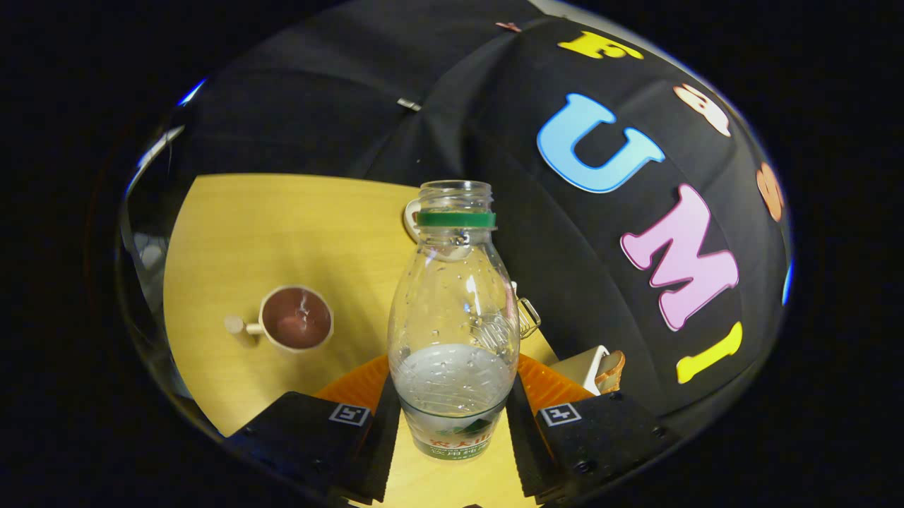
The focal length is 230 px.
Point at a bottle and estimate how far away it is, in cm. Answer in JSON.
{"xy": [453, 316], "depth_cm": 8.7}
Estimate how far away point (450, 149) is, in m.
0.785
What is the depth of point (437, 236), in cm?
8.9
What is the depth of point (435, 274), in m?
0.089
